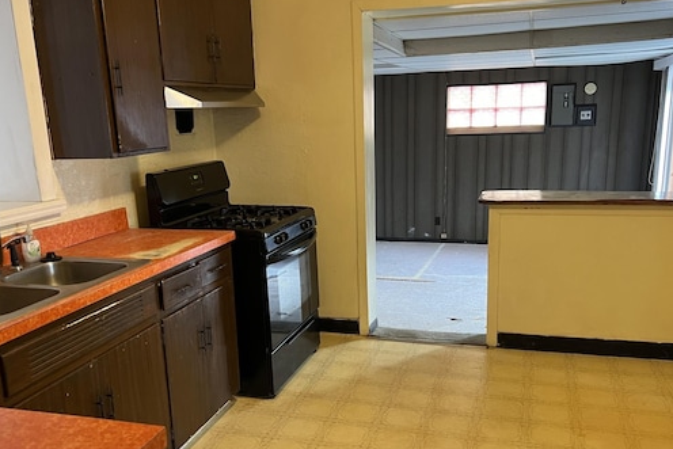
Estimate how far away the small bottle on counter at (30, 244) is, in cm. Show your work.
Opposite edges: (29, 225), (33, 262)
Actual span ≈ 15.1 cm
Span in pixels = √((33 - 29)² + (262 - 225)²) = 37 px
Focal length ≈ 610 px
Depth = focal length · actual span / span in pixels = 610 · 15.1 / 37 = 248.9 cm
